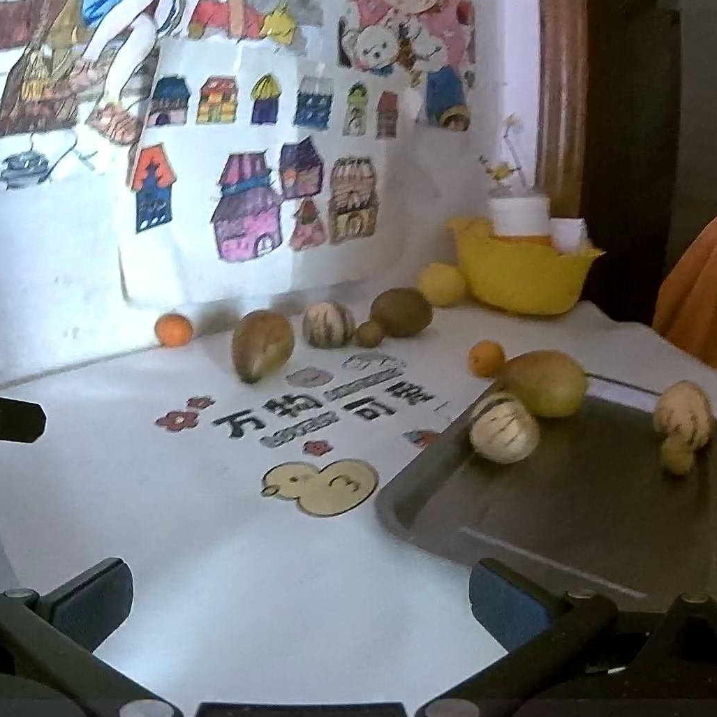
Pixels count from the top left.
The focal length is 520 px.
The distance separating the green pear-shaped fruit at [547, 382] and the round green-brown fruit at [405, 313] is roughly 19.4cm.
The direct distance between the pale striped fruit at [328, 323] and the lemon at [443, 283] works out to 21.7cm.
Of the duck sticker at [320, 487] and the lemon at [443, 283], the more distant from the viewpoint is the lemon.
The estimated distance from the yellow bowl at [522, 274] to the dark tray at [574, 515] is 38.9cm.
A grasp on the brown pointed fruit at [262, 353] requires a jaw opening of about 5.8cm.
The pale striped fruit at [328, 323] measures 5.1cm across.
